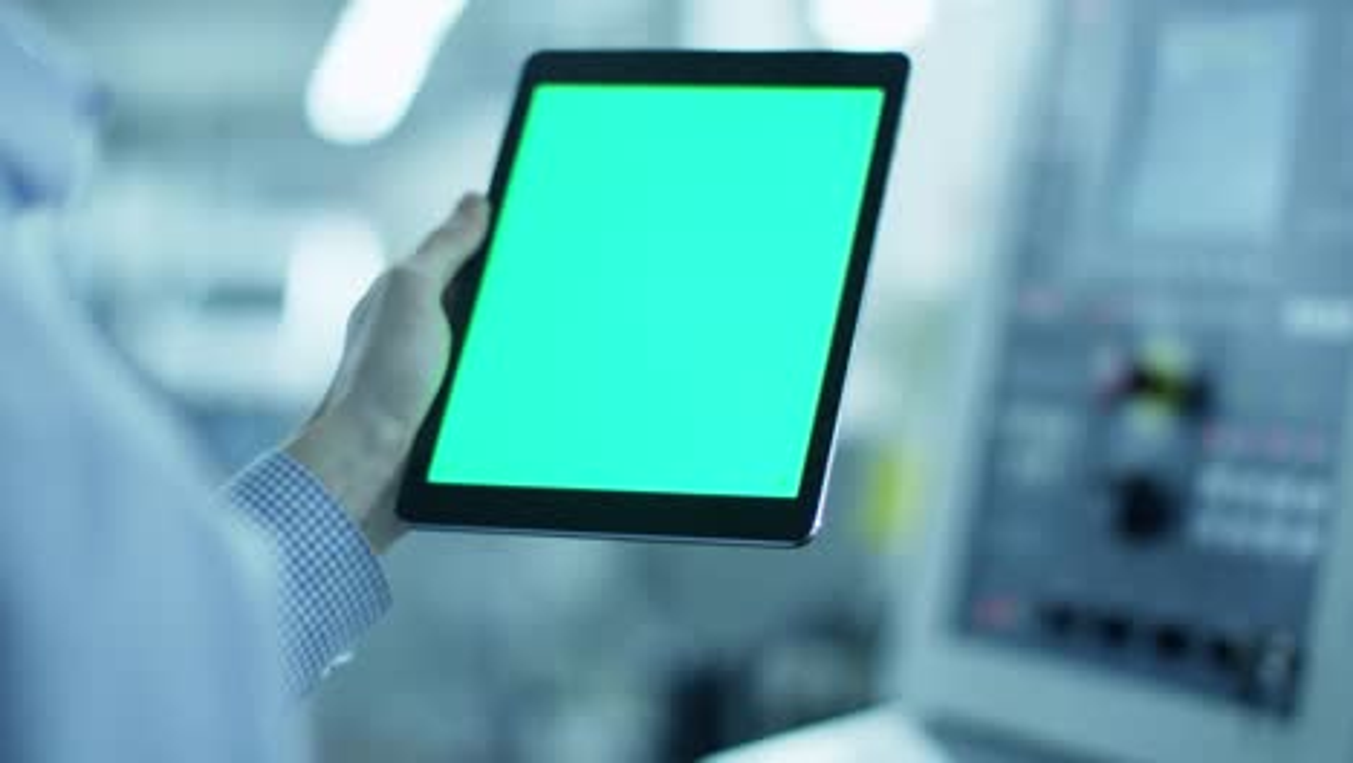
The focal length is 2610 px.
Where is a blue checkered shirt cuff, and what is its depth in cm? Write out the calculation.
Location: (313, 565)
Opposite edges: (276, 452), (342, 660)
Span in pixels = sqrt((342 - 276)**2 + (660 - 452)**2) = 218 px
Real span ~ 9.2 cm
Depth = focal length * real span / span in pixels = 2610 * 9.2 / 218 = 110.1 cm
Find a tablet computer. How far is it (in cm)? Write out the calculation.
Location: (660, 296)
Opposite edges: (533, 527), (799, 53)
Span in pixels = sqrt((799 - 533)**2 + (527 - 53)**2) = 544 px
Real span ~ 23.7 cm
Depth = focal length * real span / span in pixels = 2610 * 23.7 / 544 = 113.7 cm
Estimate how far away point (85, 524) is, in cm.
71.9
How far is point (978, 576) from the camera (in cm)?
155.2
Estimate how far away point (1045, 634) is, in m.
1.509
